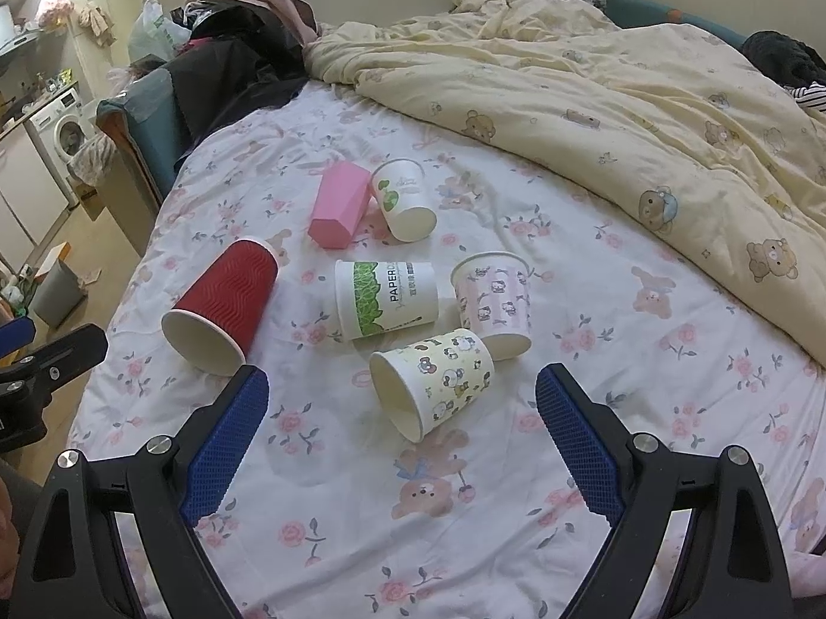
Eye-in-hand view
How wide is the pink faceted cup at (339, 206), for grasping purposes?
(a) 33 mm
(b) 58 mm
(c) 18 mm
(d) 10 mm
(b) 58 mm
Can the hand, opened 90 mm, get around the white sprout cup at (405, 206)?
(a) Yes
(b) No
(a) Yes
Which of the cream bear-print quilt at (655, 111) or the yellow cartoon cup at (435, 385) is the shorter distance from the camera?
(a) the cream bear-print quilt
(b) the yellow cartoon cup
(b) the yellow cartoon cup
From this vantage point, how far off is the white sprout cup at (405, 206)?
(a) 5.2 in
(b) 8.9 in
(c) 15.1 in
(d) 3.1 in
(c) 15.1 in
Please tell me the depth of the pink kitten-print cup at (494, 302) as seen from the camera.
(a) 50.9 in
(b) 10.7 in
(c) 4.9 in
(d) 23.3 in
(b) 10.7 in
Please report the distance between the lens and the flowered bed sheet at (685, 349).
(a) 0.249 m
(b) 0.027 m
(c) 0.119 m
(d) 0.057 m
(a) 0.249 m
